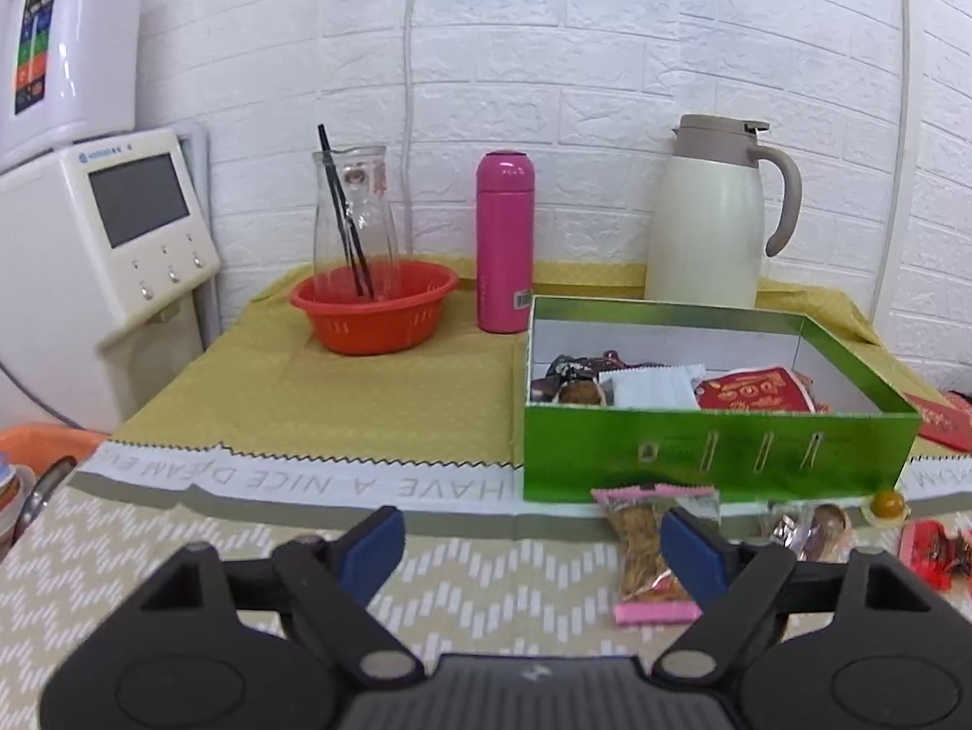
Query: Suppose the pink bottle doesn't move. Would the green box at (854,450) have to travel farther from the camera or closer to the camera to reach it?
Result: farther
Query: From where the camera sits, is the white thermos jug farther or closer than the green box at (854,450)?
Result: farther
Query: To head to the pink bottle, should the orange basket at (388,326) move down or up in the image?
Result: up
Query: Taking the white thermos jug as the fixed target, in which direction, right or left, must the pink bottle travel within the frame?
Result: right
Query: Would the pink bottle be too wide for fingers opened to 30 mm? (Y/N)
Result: Y
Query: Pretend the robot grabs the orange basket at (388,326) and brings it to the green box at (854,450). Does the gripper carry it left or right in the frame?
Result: right
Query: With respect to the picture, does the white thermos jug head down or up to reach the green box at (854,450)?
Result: down
